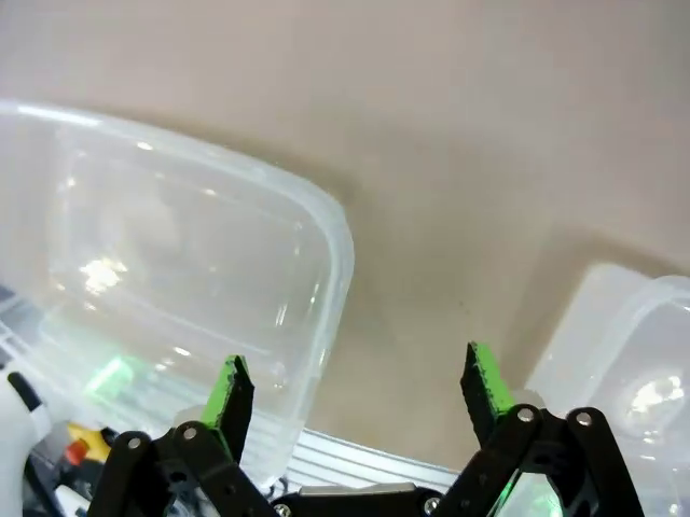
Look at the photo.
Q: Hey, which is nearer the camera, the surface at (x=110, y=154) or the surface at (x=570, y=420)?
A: The surface at (x=570, y=420).
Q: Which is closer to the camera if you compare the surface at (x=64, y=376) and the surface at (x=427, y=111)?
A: The surface at (x=427, y=111).
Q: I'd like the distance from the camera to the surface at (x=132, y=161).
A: 27.4 cm.
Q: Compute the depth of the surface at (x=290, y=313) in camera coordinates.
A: 28.6 cm.
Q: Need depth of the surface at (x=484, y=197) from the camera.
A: 23.5 cm.
